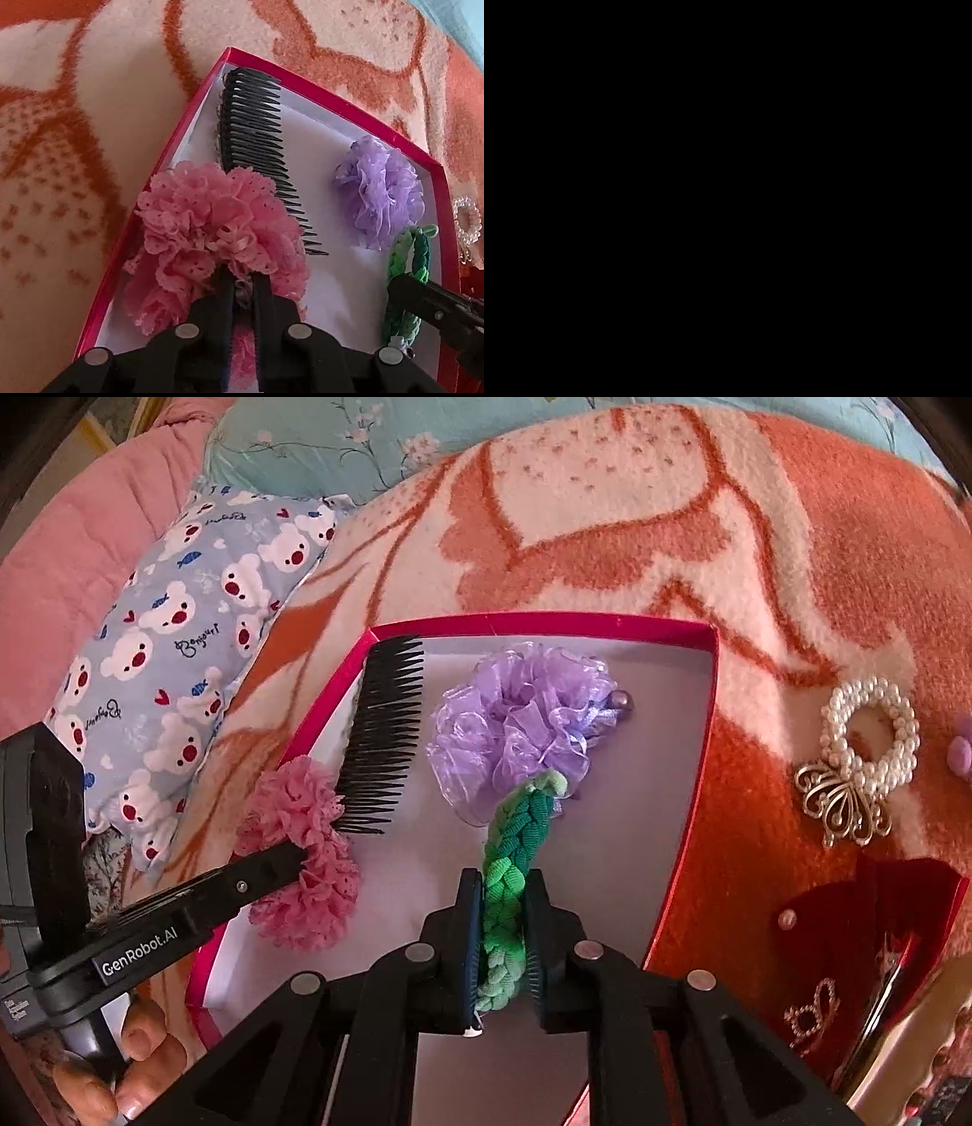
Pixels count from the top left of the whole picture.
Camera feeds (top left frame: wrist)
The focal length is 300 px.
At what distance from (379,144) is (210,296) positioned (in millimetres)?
157

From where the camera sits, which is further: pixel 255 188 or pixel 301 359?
pixel 255 188

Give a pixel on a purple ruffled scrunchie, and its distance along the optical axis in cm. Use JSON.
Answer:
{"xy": [380, 186], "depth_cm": 17.0}

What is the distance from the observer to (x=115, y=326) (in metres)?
0.109

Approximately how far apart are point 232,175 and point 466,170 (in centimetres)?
33.3

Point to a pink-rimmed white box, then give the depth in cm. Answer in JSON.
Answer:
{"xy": [442, 219], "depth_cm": 20.3}

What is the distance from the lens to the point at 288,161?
0.626 feet

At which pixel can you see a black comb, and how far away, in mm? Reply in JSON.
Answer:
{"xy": [254, 129], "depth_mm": 180}

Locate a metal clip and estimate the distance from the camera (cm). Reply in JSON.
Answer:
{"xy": [466, 219], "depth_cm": 26.1}

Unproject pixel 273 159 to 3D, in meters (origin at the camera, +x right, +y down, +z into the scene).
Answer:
(0.019, -0.023, 0.182)

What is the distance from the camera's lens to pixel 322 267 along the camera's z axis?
0.534ft

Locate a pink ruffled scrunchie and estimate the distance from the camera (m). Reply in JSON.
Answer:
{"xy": [210, 229], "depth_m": 0.116}

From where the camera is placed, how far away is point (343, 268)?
0.167 m

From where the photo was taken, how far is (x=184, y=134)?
6.13 inches

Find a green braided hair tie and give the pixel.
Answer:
(409, 263)

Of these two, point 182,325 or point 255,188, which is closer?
point 182,325

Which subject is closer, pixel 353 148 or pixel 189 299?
pixel 189 299

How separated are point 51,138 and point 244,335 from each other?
5.84 inches

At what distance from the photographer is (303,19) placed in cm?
27.0

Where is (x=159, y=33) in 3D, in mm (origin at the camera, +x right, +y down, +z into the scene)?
(-68, -135, 211)

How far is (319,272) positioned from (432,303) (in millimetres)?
68

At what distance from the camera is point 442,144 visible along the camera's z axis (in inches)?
11.87

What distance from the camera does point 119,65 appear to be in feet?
0.609
